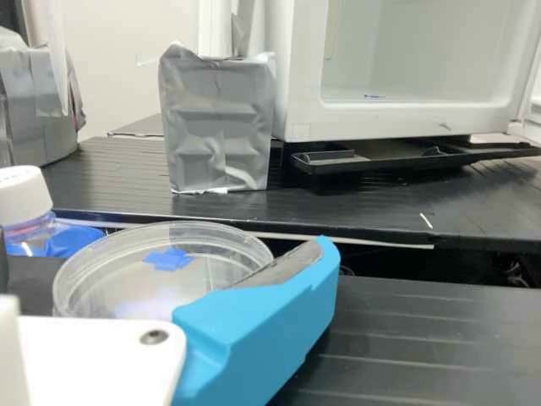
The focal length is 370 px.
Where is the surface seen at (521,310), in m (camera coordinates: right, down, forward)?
(0.115, 0.051, 0.174)

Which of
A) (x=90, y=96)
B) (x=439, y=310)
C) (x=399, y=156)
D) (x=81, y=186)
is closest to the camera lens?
(x=439, y=310)

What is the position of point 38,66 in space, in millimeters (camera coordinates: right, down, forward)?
(-231, -134, 365)

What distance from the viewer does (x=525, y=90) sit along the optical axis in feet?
1.44

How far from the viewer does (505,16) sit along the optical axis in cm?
44.1

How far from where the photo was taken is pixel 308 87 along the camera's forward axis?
331 millimetres

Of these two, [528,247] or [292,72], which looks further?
[292,72]

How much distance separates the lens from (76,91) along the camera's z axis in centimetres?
46.7

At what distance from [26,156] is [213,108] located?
20.5cm

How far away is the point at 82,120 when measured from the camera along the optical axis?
493mm

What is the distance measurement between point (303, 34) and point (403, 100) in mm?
163

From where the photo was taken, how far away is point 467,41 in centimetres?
49.0

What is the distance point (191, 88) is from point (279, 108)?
0.271 ft

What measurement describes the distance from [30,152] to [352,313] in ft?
1.18

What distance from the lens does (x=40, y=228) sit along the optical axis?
8.97 inches

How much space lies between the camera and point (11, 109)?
342mm

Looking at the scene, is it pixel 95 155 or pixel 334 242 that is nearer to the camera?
pixel 334 242
